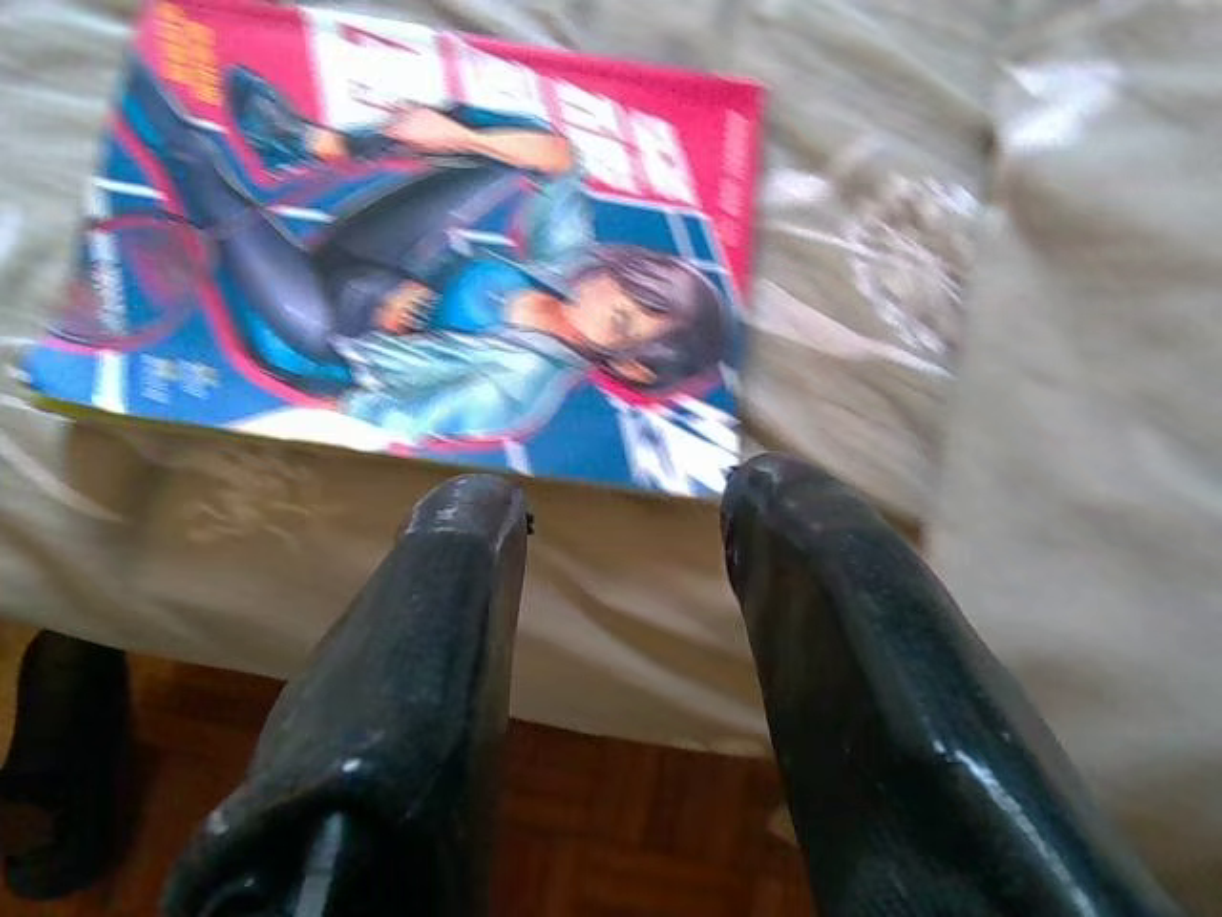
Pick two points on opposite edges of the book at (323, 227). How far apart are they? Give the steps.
Real span: about 21.4 cm
Opposite edges: (87, 194), (745, 286)
Apparent span = sqrt((745 - 87)^2 + (286 - 194)^2) = 664 px
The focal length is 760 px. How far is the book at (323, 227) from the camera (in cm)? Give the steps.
Distance from the camera = focal length * real span / apparent span = 760 * 21.4 / 664 = 24.5 cm
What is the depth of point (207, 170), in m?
0.244
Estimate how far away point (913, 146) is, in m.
0.265
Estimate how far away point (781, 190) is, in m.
0.262
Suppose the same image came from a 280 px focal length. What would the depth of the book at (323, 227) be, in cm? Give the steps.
Distance from the camera = focal length * real span / apparent span = 280 * 21.4 / 664 = 9.0 cm
